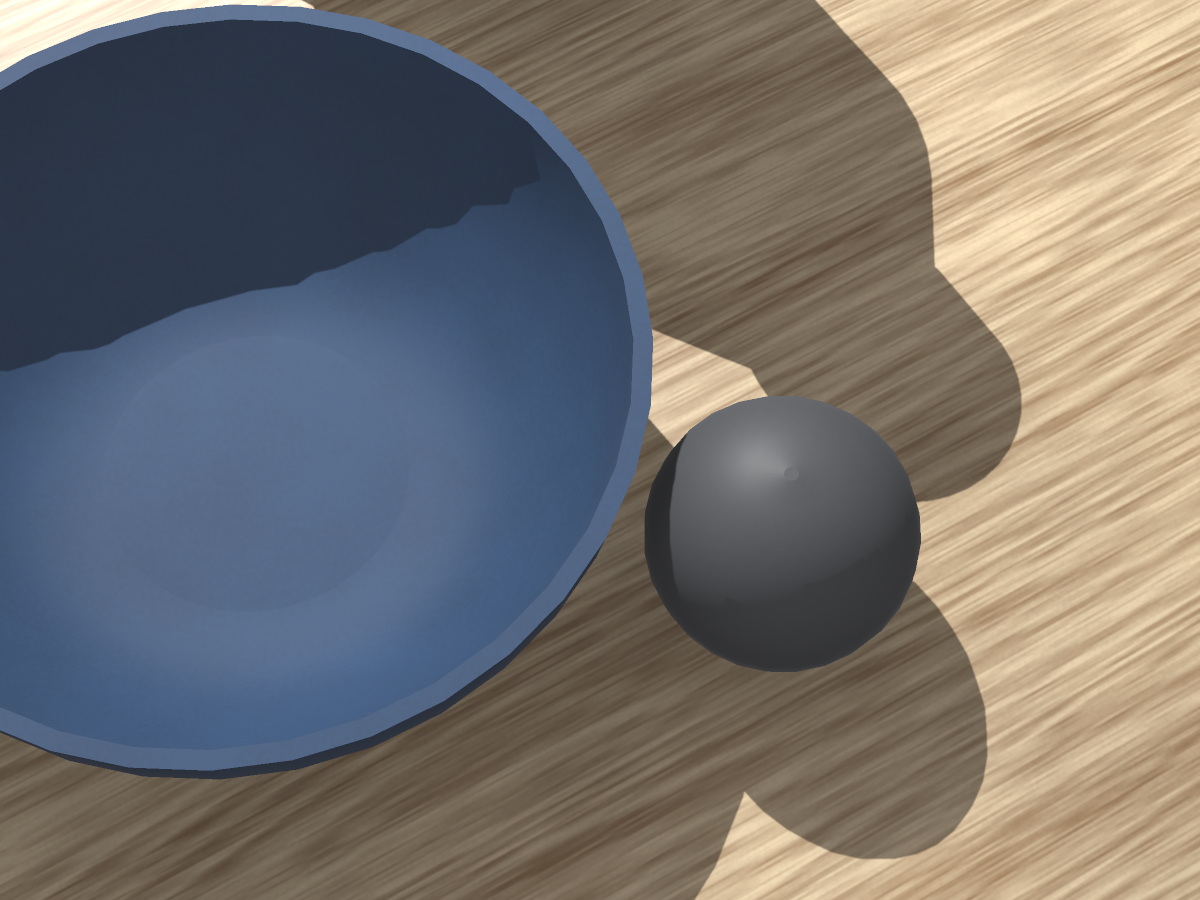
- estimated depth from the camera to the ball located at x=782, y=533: 34.3 centimeters
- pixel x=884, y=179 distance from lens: 41.8 centimeters
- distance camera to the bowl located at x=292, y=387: 39.5 centimeters
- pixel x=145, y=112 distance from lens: 39.1 centimeters
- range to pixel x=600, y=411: 36.8 centimeters
